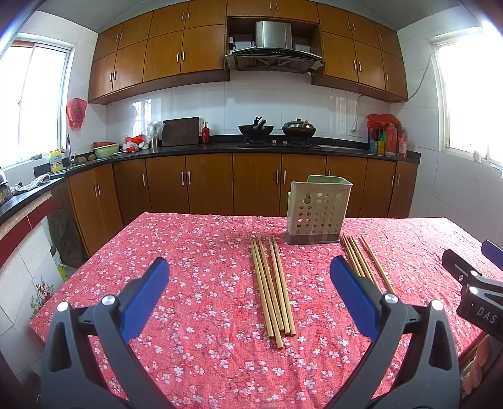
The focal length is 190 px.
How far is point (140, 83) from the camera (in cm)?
138.8
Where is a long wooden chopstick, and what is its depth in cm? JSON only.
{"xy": [276, 333], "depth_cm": 20.5}
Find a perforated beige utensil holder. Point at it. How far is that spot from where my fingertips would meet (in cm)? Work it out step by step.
Where the fingertips would meet: pixel (250, 255), depth ~ 13.1 cm
Perforated beige utensil holder: pixel (318, 200), depth ~ 38.4 cm
Ahead = object depth - fingertip depth = 38.4 - 13.1 = 25.3 cm
Right of the fingertips ~ 14.1 cm
Down from the fingertips ~ -4.4 cm
Distance = sqrt(ahead**2 + right**2 + down**2) = sqrt(25.3**2 + 14.1**2 + (-4.4)**2) = 29.3 cm
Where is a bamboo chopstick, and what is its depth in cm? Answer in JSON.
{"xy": [276, 249], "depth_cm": 39.6}
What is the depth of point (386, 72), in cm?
131.8
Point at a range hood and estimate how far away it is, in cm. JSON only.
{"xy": [275, 53], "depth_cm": 127.2}
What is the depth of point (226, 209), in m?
1.614
